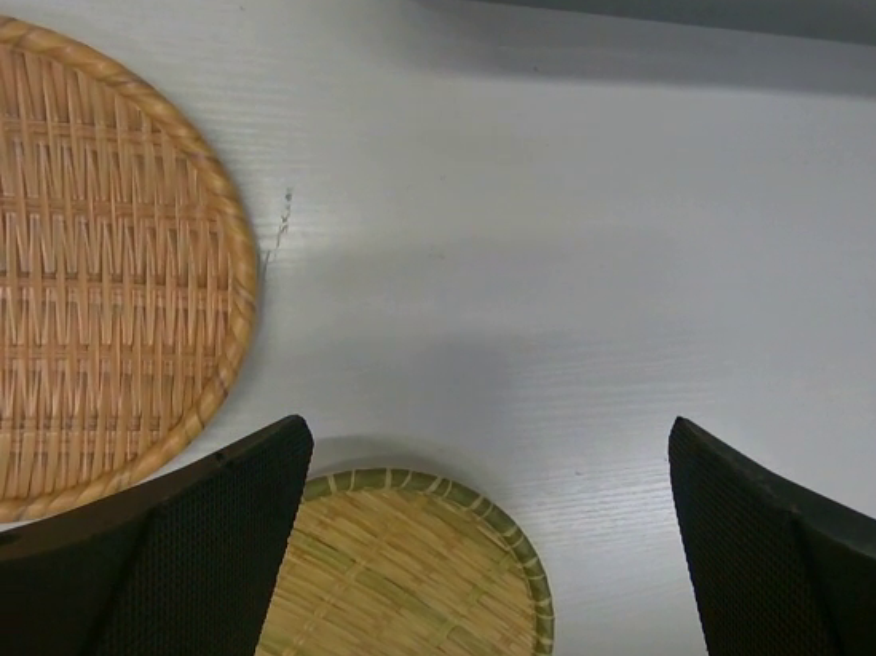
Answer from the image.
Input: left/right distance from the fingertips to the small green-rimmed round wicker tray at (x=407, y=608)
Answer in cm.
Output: 4.2 to the left
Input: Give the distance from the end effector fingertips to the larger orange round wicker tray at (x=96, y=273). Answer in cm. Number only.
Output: 18.0
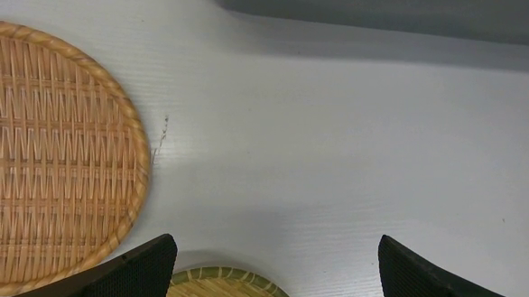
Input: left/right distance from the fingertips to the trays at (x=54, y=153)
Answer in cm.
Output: 15.8 to the left
